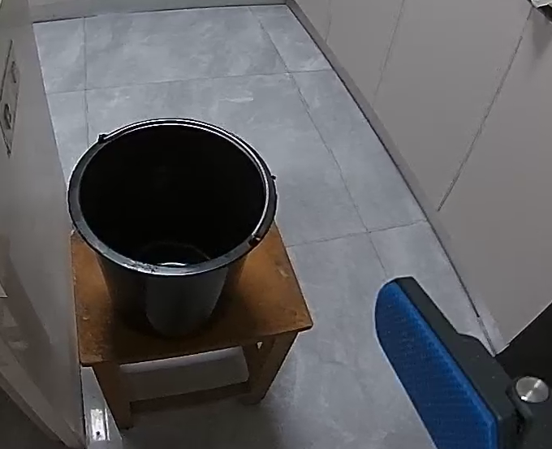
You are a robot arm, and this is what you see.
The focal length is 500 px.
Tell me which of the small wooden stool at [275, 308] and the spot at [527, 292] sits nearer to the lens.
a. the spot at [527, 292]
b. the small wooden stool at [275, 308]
b
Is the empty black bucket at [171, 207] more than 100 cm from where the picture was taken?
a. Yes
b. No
b
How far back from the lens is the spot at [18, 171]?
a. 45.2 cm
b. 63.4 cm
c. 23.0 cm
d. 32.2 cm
b
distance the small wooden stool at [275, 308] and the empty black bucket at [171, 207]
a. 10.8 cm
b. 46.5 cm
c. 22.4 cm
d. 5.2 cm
c
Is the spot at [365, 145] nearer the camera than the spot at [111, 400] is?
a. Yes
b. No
b
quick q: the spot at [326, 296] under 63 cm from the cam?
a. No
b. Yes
a
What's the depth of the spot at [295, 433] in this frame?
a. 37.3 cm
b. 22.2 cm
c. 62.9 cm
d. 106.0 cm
d
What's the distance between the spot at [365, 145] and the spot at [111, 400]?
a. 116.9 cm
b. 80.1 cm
a
